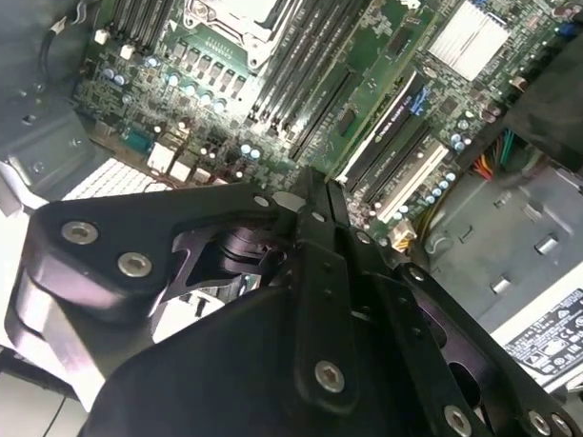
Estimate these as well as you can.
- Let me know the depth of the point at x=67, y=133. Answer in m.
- ~0.260 m
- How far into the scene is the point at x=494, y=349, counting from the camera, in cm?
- ~10.2 cm
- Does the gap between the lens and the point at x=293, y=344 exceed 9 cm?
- No
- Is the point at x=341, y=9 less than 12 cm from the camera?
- No
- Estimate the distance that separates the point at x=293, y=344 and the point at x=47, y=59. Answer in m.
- ~0.276 m
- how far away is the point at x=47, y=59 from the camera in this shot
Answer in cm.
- ~24.9 cm
